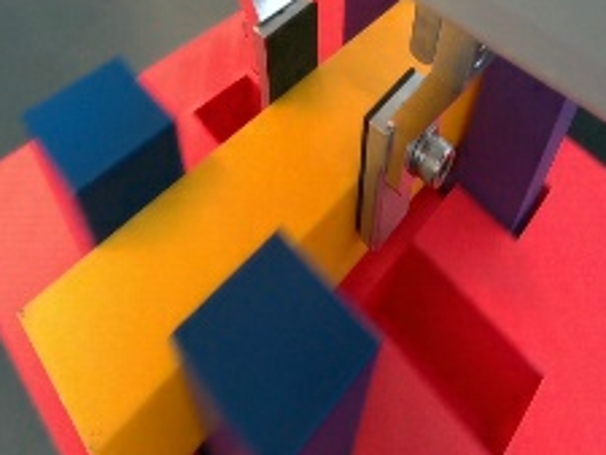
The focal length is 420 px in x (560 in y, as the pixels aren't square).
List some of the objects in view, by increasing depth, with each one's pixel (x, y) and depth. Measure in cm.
1. blue purple block: [114, 149]; 10.6 cm
2. blue purple block: [518, 127]; 15.8 cm

